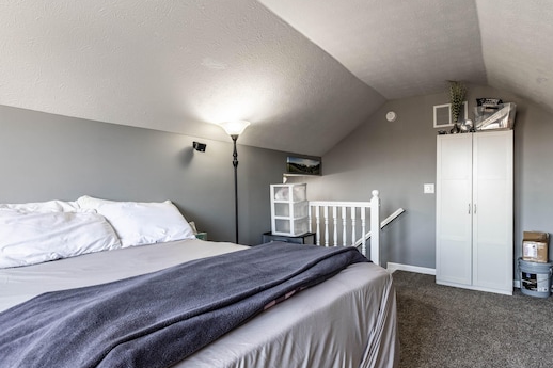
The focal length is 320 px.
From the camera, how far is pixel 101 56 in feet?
6.83

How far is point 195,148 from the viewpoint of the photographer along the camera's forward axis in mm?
3189

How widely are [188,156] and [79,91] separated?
1100mm

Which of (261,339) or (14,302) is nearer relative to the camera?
(261,339)

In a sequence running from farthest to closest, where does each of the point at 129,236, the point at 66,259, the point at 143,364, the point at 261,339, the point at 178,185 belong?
1. the point at 178,185
2. the point at 129,236
3. the point at 66,259
4. the point at 261,339
5. the point at 143,364

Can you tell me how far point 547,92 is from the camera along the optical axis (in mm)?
2749

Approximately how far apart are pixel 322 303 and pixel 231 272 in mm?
410

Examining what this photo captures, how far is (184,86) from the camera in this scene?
258cm

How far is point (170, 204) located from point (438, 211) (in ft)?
9.40

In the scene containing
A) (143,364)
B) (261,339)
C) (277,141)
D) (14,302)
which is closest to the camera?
(143,364)

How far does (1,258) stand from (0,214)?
281mm

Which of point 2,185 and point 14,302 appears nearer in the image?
point 14,302

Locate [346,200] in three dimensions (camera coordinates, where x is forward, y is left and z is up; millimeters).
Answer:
(4684, -1023, -239)

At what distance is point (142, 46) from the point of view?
2114 mm

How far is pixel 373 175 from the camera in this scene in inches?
177

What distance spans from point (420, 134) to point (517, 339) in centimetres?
257

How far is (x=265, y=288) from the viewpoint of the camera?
3.80 feet

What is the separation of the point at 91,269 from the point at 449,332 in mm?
2494

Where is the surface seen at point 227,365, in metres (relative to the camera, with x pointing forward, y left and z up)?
(0.80, 0.12, -0.46)

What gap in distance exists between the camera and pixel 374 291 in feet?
4.92

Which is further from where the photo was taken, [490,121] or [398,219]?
[398,219]

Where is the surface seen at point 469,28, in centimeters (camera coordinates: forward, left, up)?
(240, -142, 114)

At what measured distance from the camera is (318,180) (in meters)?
4.95
